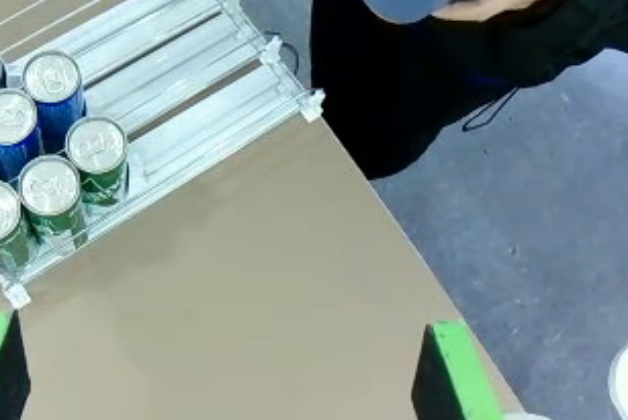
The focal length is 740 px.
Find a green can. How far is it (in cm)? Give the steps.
Pixel: (95, 142)
Edges: (70, 161), (127, 161)
Apparent size = 127 − 70 = 57 px
True size ≈ 4.7 cm
Distance from the camera = focal length × true size / apparent size = 740 × 4.7 / 57 = 61.0 cm
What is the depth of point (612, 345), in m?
1.675
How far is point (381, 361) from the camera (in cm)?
69.7
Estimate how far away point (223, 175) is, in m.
0.754
